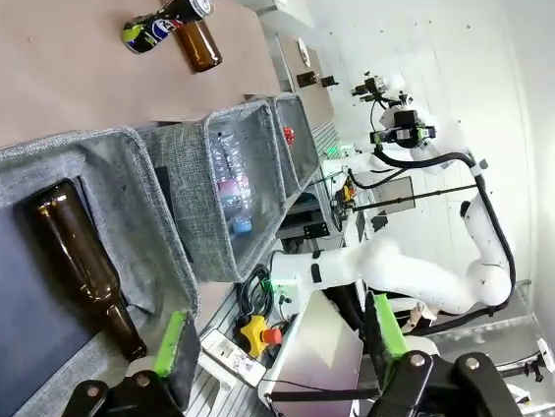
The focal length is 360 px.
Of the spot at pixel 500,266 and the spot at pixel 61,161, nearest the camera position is the spot at pixel 61,161.
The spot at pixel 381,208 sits 2.8 metres from the camera.
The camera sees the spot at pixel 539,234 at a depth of 2.9 metres.
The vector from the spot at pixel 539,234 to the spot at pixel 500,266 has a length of 3.0 metres.
